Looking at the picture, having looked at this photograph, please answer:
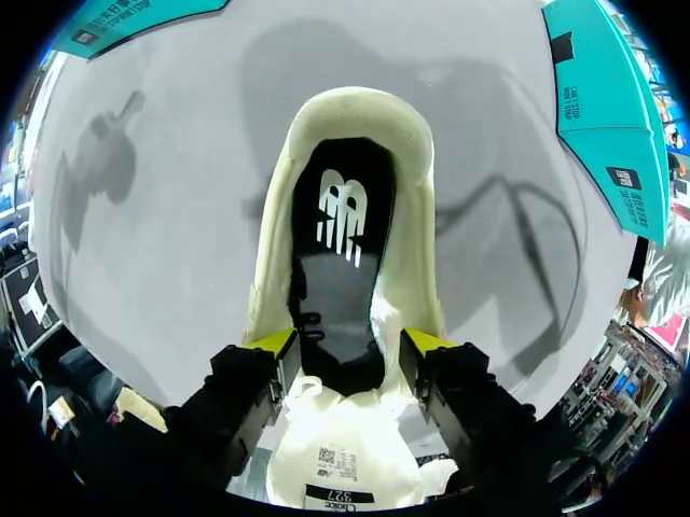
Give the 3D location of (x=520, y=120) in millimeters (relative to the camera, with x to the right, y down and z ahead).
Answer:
(176, -132, 159)

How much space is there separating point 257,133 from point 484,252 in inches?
8.98

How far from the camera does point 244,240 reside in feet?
0.578

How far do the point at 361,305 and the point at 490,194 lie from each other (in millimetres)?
152

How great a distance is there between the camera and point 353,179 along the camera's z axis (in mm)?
130

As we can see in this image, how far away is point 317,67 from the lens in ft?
0.463

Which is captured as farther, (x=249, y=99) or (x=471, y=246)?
(x=471, y=246)

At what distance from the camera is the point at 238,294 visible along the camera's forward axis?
18.9 centimetres

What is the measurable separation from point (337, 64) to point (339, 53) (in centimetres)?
1.2

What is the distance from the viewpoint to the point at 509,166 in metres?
0.172

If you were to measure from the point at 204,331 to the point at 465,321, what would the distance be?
0.920ft

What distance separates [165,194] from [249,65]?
0.457ft

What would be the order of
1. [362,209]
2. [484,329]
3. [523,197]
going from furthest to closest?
[484,329], [523,197], [362,209]

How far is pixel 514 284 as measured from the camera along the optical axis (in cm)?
20.8

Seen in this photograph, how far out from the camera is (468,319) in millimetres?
214

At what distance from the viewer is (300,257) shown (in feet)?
0.467

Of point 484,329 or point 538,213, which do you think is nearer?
point 538,213

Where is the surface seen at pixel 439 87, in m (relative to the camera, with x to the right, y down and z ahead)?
(0.077, -0.138, 0.150)

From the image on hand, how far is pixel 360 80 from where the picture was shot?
14.7cm

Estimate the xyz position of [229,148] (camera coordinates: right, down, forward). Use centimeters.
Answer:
(-9.8, -8.1, 15.5)

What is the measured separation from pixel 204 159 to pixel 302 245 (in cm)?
12.0

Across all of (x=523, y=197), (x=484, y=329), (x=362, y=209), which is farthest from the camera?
(x=484, y=329)

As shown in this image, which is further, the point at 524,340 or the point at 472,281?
the point at 524,340
